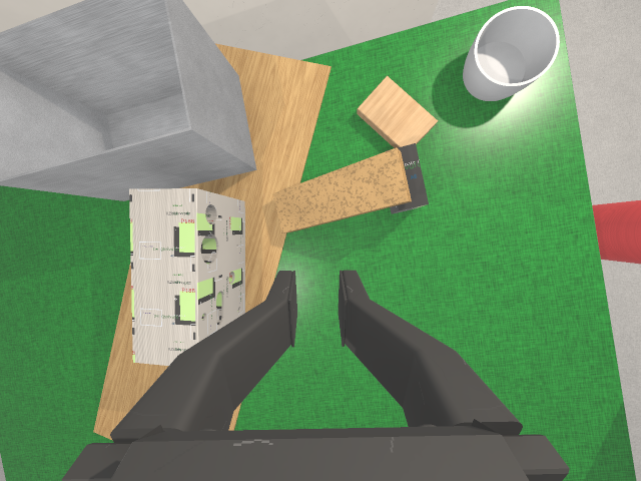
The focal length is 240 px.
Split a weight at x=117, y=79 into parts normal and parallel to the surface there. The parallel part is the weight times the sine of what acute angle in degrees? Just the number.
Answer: 90
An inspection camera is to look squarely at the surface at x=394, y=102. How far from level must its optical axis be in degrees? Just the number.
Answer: 90
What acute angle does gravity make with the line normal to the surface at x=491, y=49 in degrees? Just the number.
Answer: 1
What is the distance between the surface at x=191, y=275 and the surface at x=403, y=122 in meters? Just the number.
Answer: 0.291
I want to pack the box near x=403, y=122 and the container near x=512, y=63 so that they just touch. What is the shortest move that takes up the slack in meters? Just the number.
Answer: 0.051
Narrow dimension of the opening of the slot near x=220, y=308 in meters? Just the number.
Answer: 0.015
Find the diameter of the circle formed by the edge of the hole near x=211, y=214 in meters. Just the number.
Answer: 0.021
